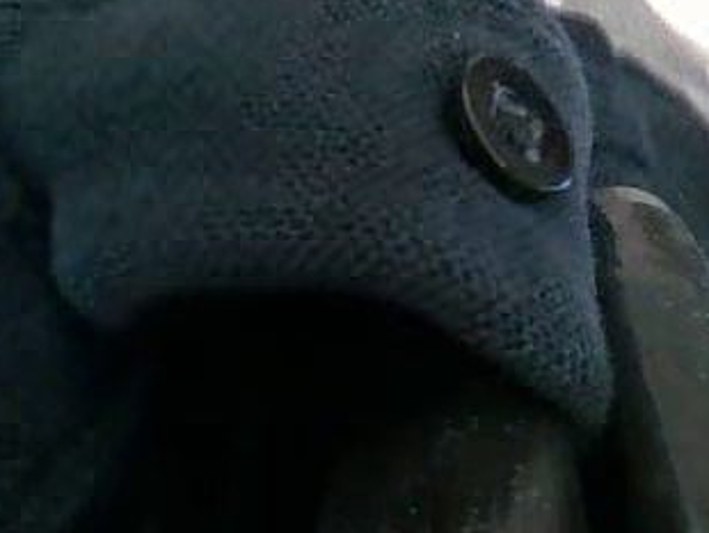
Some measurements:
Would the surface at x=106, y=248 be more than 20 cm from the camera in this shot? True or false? False.
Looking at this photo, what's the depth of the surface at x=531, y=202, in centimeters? 6.4 cm, roughly.
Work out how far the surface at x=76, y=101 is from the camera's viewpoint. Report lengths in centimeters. Around 6.8 cm.
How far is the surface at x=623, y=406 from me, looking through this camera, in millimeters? It's 62 mm away.
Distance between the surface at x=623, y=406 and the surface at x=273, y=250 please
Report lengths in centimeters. About 2.6 cm, straight-line.
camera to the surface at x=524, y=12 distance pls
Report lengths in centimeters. 7.7 cm from the camera.
